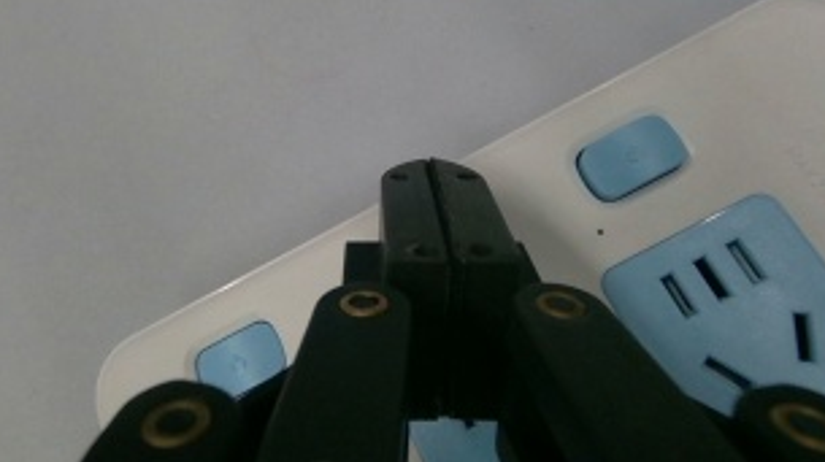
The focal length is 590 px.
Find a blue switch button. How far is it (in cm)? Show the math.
Pixel: (631, 158)
Opposite edges: (585, 181), (676, 133)
Span in the image = √((676 - 585)² + (181 - 133)²) = 103 px
Physical span ≈ 1.9 cm
Distance from the camera = focal length · physical span / span in the image = 590 · 1.9 / 103 = 10.9 cm
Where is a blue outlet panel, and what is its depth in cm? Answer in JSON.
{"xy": [747, 298], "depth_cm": 9.8}
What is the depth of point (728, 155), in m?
0.105
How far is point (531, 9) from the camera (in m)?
0.151
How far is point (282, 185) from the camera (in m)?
0.153
